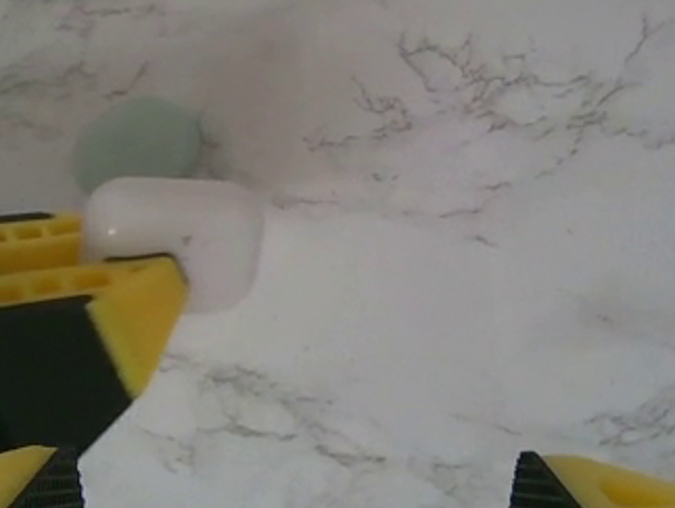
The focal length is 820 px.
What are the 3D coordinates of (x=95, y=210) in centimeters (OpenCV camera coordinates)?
(-7.3, -1.3, 24.4)

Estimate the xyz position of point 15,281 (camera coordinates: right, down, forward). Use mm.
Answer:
(-88, 7, 220)

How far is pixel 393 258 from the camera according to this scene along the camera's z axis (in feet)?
1.09

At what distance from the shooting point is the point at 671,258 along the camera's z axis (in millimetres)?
294

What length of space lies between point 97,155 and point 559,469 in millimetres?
313

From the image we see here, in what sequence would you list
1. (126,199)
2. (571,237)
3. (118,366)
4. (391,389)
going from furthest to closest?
(391,389), (571,237), (126,199), (118,366)

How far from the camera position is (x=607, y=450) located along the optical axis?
0.991 ft

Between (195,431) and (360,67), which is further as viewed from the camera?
(195,431)

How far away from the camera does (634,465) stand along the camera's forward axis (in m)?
0.30

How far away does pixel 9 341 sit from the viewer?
20.5 centimetres

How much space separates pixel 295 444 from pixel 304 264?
0.244ft

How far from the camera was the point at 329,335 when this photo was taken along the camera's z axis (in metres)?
0.34

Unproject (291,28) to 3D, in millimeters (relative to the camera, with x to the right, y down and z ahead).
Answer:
(-20, -100, 353)

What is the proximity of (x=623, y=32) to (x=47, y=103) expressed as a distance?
0.28 m

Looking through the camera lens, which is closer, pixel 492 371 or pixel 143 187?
pixel 143 187

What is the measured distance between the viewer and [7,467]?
0.08 metres

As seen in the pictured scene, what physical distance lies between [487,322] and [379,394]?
53 millimetres

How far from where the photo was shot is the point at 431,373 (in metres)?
0.33

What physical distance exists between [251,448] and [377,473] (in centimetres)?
5.7

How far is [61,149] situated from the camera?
401 millimetres

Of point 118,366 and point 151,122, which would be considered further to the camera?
point 151,122

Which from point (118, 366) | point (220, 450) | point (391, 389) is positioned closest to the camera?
point (118, 366)

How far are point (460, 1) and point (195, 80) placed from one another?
0.13m
